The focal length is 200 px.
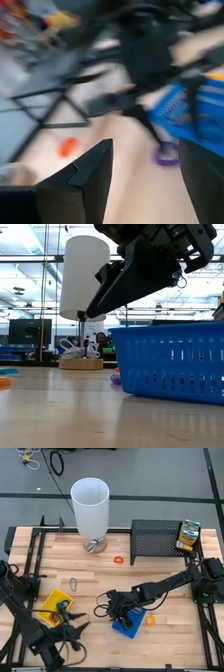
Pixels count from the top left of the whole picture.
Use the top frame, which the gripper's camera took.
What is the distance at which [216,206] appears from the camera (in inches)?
2.62

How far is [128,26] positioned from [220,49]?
102 mm

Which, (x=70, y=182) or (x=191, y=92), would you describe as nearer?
(x=70, y=182)

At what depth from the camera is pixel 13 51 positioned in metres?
3.169

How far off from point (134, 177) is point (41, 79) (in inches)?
13.99

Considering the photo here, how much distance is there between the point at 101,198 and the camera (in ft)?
0.264

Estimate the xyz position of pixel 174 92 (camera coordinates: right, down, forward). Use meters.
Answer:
(0.111, -0.035, 0.352)

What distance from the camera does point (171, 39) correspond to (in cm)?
19.2

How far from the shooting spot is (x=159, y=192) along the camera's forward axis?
30.3cm

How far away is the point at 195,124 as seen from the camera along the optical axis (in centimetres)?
22.6

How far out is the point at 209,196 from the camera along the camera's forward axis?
70mm

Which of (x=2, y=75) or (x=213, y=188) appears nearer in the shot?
(x=213, y=188)

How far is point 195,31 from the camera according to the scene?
1.885ft

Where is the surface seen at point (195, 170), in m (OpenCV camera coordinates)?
(0.035, 0.024, 0.081)

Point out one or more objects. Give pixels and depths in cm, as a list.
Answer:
- blue tray [220,115]: 33.7 cm

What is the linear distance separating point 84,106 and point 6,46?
3429mm

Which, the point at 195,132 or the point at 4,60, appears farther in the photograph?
the point at 4,60

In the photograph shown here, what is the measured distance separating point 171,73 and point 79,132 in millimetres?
359
